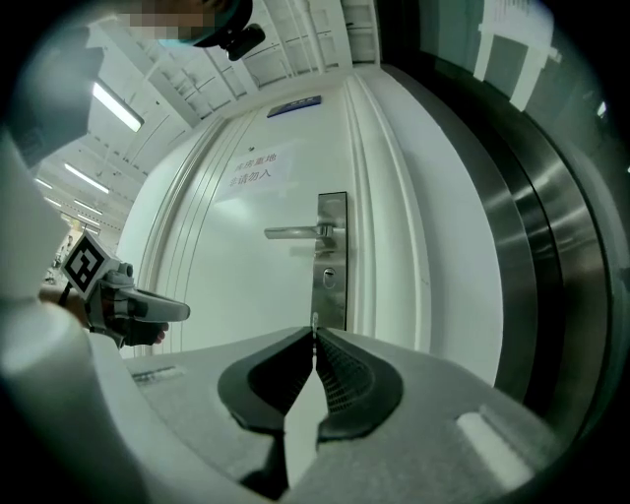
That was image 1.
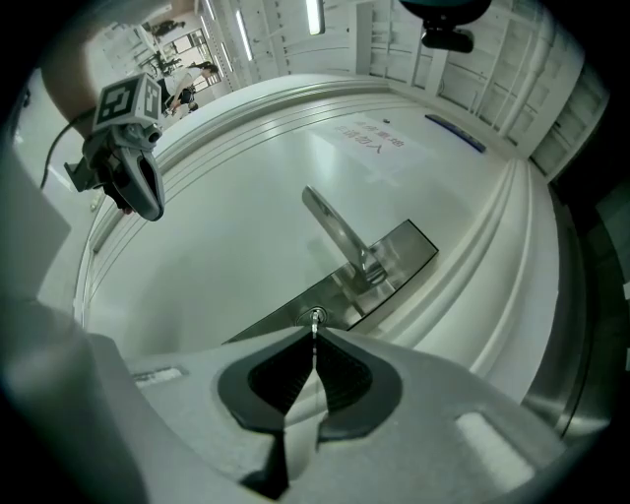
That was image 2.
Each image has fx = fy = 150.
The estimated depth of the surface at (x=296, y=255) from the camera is 20.9 centimeters.
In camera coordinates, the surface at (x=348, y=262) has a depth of 19.5 centimeters.
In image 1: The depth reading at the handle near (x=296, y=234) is 27.1 centimeters.
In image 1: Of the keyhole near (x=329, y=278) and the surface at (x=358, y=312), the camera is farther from the keyhole near (x=329, y=278).
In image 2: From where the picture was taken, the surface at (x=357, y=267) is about 13.5 centimeters away.
